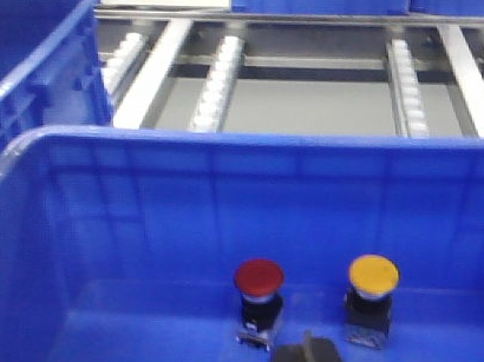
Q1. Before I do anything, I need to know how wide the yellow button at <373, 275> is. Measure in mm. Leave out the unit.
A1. 37

